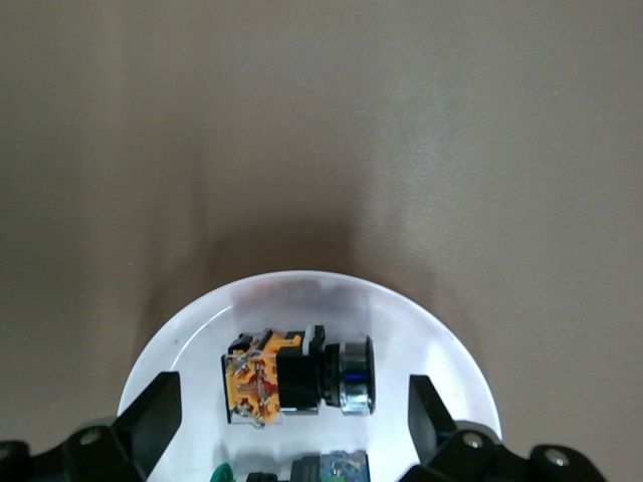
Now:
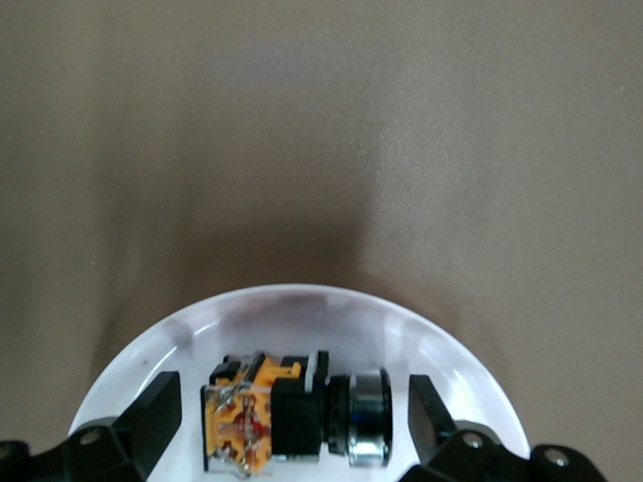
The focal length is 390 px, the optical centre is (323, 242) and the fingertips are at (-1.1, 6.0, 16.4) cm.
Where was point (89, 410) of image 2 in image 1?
[135, 380]
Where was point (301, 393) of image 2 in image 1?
[300, 356]
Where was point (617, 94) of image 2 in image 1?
[552, 98]
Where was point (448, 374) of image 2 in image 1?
[425, 341]
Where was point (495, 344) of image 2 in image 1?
[464, 314]
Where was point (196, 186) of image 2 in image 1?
[212, 190]
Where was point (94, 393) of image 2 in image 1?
[138, 366]
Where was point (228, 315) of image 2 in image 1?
[240, 300]
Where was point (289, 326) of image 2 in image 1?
[291, 306]
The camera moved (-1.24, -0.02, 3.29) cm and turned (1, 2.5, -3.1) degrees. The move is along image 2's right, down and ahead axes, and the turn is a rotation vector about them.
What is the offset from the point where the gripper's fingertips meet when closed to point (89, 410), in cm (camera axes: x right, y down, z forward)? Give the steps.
In image 1: (135, 380)
Lens distortion: small
Without the rotation = (135, 380) rotated by (-1, -2.5, 3.1) degrees = (105, 380)
Parallax in y = 380 - 410 = -30 px
Pixels from centre = 380 - 242 = 138 px
Depth = (focal length · move down - pixels from centre · move ahead) / parallax = (390 · (-0.02) - 138 · 3.29) / (-30) = (-7.8 - 454.02) / (-30) = -461.82 / (-30) = 15.4 cm
Right of the camera ≈ -9.4 cm
Down from the camera ≈ 6.7 cm
Offset = (right, down, depth) - fingertips = (-9.4, 6.7, 15.4) - (-1.1, 6.0, 16.4) = (-8.3, 0.7, -1.0) cm
Would the fingertips close on that exact spot? no
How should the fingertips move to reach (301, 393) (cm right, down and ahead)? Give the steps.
In image 1: (300, 356)
Lens distortion: small
Without the rotation = (300, 356) rotated by (-1, -2.5, 3.1) degrees = (276, 362)
Parallax in y = 362 - 393 = -31 px
Pixels from centre = 362 - 242 = 120 px
Depth = (focal length · move down - pixels from centre · move ahead) / parallax = (390 · (-0.02) - 120 · 3.29) / (-31) = (-7.8 - 394.8) / (-31) = -402.6 / (-31) = 13.0 cm
Right of the camera = (x - centre x) · depth / focal length = (301 - 323) · 13.0 / 390 = -0.7 cm
Down from the camera = (y - centre y) · depth / focal length = (393 - 242) · 13.0 / 390 = 5.0 cm
Offset = (right, down, depth) - fingertips = (-0.7, 5.0, 13.0) - (-1.1, 6.0, 16.4) = (0.4, -1.0, -3.4) cm
Would the fingertips close on that exact spot? maybe
